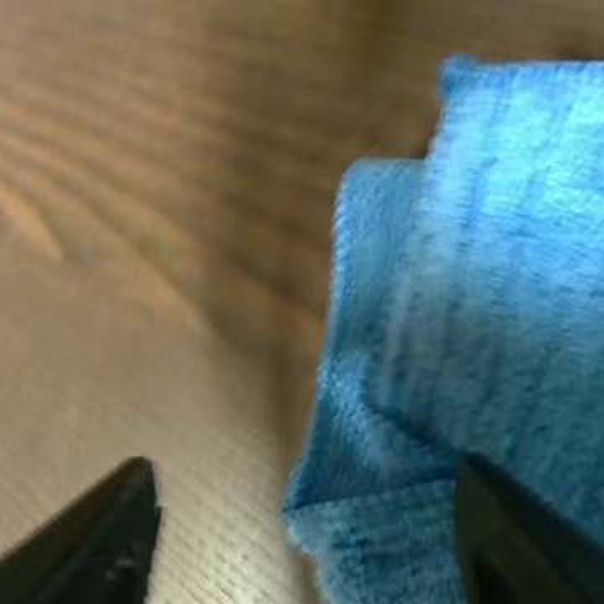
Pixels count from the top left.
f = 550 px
In the left-right direction, the blue cloth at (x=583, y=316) is displaced from the claw by 5.5 cm right.
In the tool frame, the up-or-down offset from the tool line to the blue cloth is 2.5 cm up.
Along the tool axis, the blue cloth sits beyond the tool tip by 2.2 cm.
